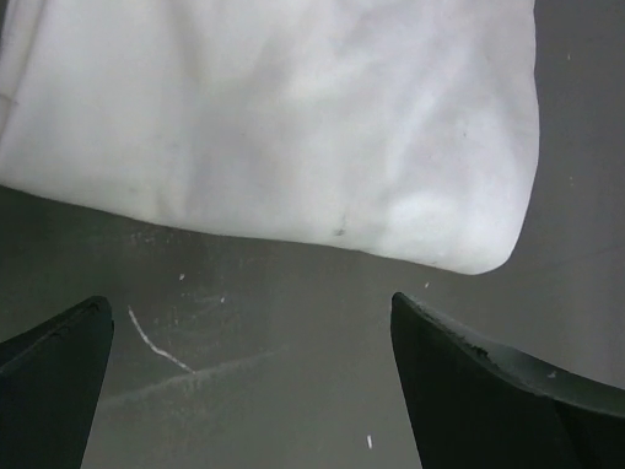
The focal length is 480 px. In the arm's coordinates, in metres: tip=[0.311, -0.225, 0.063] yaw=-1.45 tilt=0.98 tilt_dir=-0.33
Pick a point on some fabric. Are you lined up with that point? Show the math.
Fabric: pixel (335, 97)
Where the gripper would land, going straight down: (183, 291)
Offset right in the picture ≈ 0.045 m
Offset up in the picture ≈ 0.073 m
Picture right, in the arm's axes = (cos(yaw), sin(yaw)) = (cos(-1.45), sin(-1.45)) = (0.121, -0.993)
Picture up, in the arm's axes = (-sin(yaw), cos(yaw)) = (0.993, 0.121)
Move = offset right × picture right + offset up × picture up = 0.045 × (0.121, -0.993) + 0.073 × (0.993, 0.121) = (0.078, -0.036) m
New position = tip + move = (0.311, -0.225) + (0.078, -0.036) = (0.389, -0.261) m
Length of the move = √(0.078² + (-0.036)²) = 0.086 m
Lined up (within 0.02 m)? 0.086 ≥ 0.02, so no
